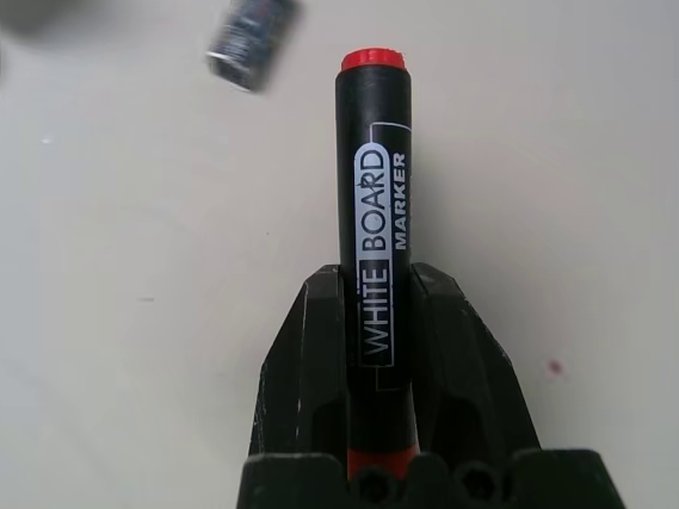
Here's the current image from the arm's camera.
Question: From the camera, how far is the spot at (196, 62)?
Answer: 178 millimeters.

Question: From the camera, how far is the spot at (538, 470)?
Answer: 62 millimeters.

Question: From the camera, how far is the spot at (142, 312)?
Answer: 165 millimeters.

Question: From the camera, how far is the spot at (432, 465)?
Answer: 62 millimeters.

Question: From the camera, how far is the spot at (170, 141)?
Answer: 173 millimeters.

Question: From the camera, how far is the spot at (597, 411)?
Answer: 189 millimeters.

